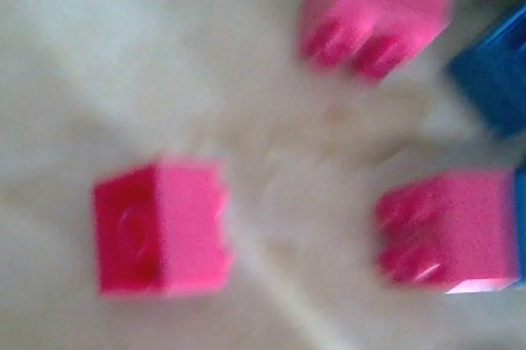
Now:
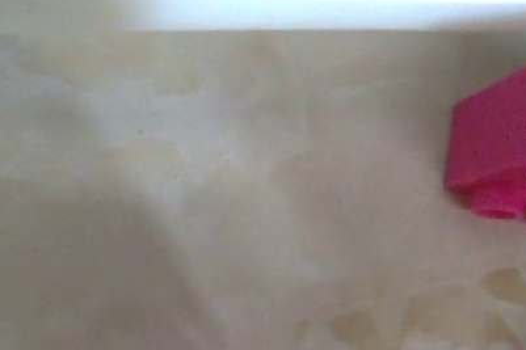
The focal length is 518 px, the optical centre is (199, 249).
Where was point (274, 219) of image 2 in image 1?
[180, 69]
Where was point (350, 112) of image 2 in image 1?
[231, 2]
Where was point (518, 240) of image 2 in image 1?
[347, 90]
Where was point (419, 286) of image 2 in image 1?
[278, 116]
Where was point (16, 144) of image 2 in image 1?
[9, 16]
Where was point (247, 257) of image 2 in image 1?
[162, 93]
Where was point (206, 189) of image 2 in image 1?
[134, 49]
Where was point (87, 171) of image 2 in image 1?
[56, 34]
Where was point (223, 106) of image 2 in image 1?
out of view
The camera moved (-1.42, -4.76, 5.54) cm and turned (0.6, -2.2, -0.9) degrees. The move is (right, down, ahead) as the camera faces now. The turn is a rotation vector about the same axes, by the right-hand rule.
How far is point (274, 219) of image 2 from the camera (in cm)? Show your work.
Match in image 1: (180, 69)
Lens distortion: small
Without the rotation = (180, 69) rotated by (-0.6, 2.2, 0.9) degrees = (203, 75)
Shift in y = 75 - 219 = -144 px
Pixels from centre = 75 - 249 = -174 px
Depth = (focal length * move down - pixels from centre * move ahead) / shift = (518 * (-4.76) - (-174) * 5.54) / (-144) = (-2465.68 - (-963.96)) / (-144) = -1501.72 / (-144) = 10.4 cm
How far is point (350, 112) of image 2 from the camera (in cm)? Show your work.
Match in image 1: (231, 2)
Lens distortion: small
Without the rotation = (231, 2) rotated by (-0.6, 2.2, 0.9) degrees = (255, 9)
Shift in y = 9 - 112 = -103 px
Pixels from centre = 9 - 249 = -240 px
Depth = (focal length * move down - pixels from centre * move ahead) / shift = (518 * (-4.76) - (-240) * 5.54) / (-103) = (-2465.68 - (-1329.6)) / (-103) = -1136.08 / (-103) = 11.0 cm
